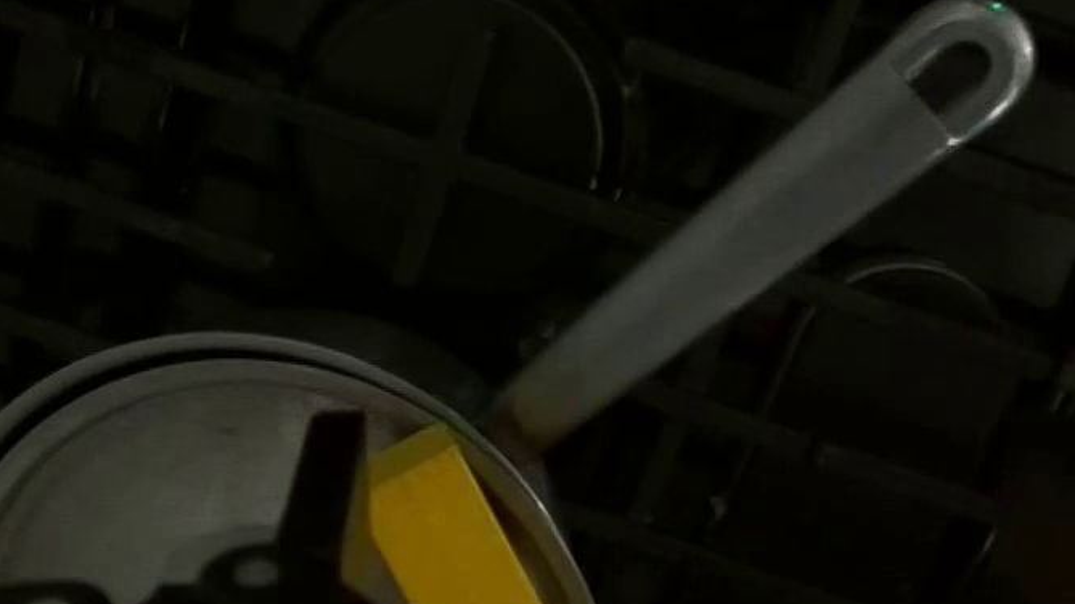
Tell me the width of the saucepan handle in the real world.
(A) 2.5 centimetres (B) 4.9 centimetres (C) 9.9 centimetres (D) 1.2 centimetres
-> A
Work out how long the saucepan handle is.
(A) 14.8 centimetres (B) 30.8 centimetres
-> A
